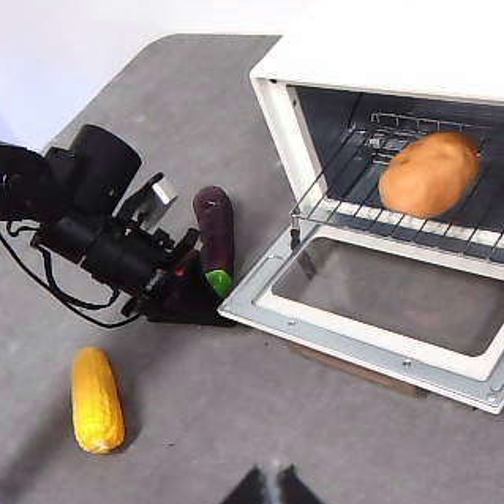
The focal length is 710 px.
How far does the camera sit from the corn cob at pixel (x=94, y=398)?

About 26.9 inches.

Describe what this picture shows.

A black robot arm rests on a gray surface near a yellow corn cob and a purple eggplant, beside an open white toaster oven with an orange-brown potato-like item on its wire rack.

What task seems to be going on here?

Putting food in or taking it out of a toaster oven

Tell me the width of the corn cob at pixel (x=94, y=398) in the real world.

About 1.7 inches.

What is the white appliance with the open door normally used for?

It is normally used for baking, toasting or heating food.

